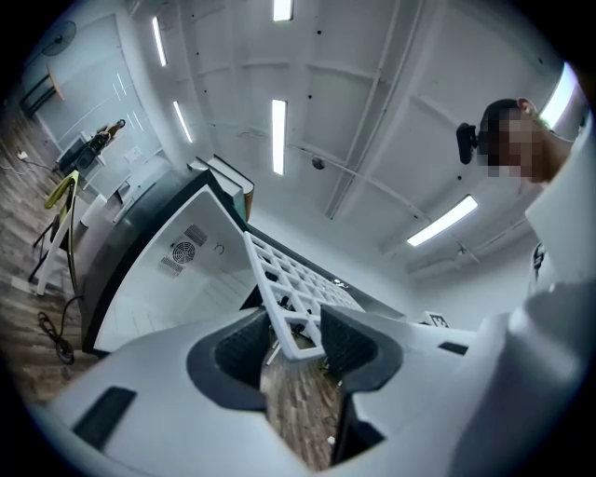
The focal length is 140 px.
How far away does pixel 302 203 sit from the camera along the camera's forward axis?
3.421 meters

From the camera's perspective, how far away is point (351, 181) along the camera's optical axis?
7.483 ft

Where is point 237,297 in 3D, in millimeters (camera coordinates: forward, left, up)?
(460, 212, -215)

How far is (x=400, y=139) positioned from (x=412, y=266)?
2.802m

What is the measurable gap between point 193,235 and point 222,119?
3936 millimetres

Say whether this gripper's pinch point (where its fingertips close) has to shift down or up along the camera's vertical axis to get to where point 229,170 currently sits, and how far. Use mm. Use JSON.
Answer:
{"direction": "up", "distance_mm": 225}

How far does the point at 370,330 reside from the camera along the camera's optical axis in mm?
65

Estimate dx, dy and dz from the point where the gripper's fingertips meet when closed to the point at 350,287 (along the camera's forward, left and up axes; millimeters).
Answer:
(2710, -1140, -1014)

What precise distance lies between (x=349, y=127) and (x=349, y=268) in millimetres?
2638

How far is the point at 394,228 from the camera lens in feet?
8.553

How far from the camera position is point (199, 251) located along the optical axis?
0.453 metres

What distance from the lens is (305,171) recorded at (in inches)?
110.39

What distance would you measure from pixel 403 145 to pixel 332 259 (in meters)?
2.393

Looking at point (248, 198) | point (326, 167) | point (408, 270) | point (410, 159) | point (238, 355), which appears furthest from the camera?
point (408, 270)

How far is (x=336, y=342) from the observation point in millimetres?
87

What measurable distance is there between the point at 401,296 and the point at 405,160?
2.808 m

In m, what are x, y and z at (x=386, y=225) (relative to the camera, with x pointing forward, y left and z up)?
(2.684, -1.881, 0.253)

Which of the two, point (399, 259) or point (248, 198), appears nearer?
point (248, 198)

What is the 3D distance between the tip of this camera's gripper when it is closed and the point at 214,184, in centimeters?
27.2

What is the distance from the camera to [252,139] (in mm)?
2747

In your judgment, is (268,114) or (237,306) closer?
(237,306)

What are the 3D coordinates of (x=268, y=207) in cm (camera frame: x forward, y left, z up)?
(334.8, 69.6, 74.8)

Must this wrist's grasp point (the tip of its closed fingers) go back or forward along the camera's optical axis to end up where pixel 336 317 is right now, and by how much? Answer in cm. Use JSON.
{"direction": "back", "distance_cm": 2.2}

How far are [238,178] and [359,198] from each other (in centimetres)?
270.0

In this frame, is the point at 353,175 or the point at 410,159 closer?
the point at 410,159

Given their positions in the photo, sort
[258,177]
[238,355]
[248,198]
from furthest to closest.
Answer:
[258,177] > [248,198] > [238,355]

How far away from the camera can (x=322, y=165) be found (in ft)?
5.772
